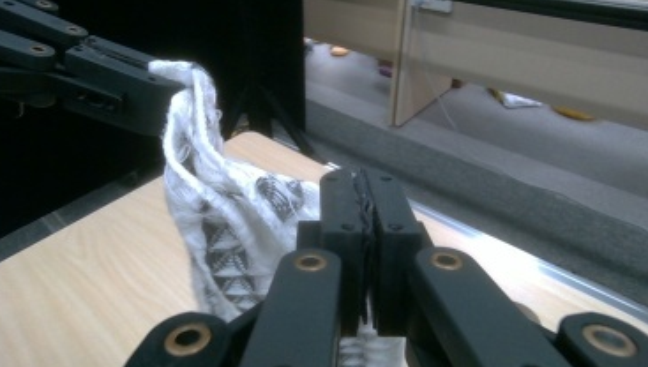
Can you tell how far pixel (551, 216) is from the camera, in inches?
54.4in
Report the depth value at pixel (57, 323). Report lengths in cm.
43.1cm
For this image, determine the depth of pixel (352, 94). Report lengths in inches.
84.0in
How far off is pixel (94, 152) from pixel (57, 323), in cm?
82.6cm
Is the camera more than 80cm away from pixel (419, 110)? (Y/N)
Y
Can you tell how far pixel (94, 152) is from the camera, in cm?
112.1cm
